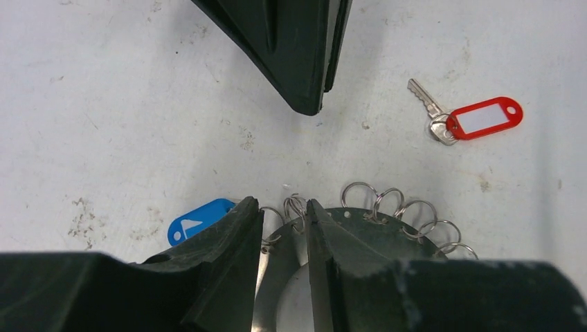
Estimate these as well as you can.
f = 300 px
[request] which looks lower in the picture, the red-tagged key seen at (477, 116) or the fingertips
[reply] the fingertips
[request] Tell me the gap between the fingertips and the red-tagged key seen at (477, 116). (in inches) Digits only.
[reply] 5.6
